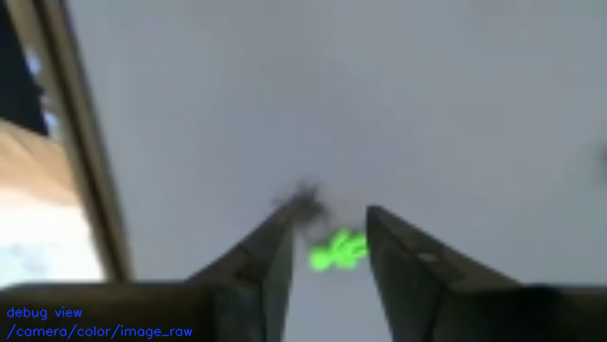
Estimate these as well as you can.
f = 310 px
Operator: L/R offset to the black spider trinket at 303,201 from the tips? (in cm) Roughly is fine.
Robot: left 1
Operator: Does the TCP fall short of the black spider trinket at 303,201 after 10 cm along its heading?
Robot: no
